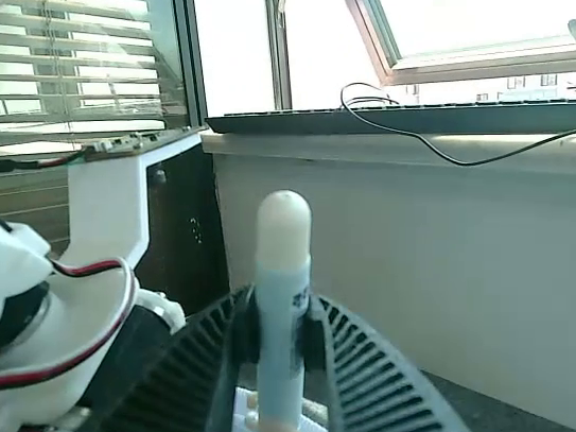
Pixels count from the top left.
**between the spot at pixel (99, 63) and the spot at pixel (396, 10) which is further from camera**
The spot at pixel (396, 10)

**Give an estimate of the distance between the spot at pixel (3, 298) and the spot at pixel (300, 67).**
77.2 centimeters

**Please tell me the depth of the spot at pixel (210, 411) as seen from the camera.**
8.6 centimeters

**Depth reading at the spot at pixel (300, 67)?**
83.8 centimeters

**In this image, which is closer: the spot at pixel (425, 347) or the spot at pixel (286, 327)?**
The spot at pixel (286, 327)

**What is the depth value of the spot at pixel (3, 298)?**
12.5 centimeters

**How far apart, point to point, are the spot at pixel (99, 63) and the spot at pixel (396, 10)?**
53.4 centimeters

